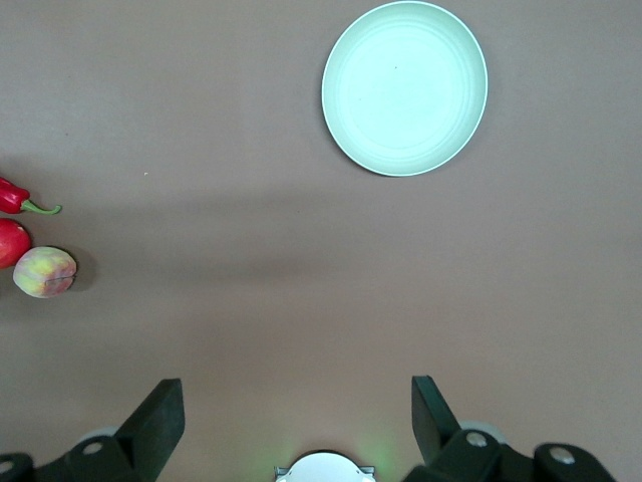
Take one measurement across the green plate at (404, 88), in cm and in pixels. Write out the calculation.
Physical size ≈ 22.5 cm
Edge pixels: (321, 88), (487, 88)
Size in pixels = 487 - 321 = 166 px
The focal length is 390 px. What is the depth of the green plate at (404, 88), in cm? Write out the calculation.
Depth = focal length * physical size / size in pixels = 390 * 22.5 / 166 = 52.9 cm
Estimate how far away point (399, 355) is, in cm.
65.4
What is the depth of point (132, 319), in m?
0.650
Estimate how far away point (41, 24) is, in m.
0.536
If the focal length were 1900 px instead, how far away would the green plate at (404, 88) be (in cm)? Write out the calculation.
Depth = focal length * physical size / size in pixels = 1900 * 22.5 / 166 = 257.5 cm
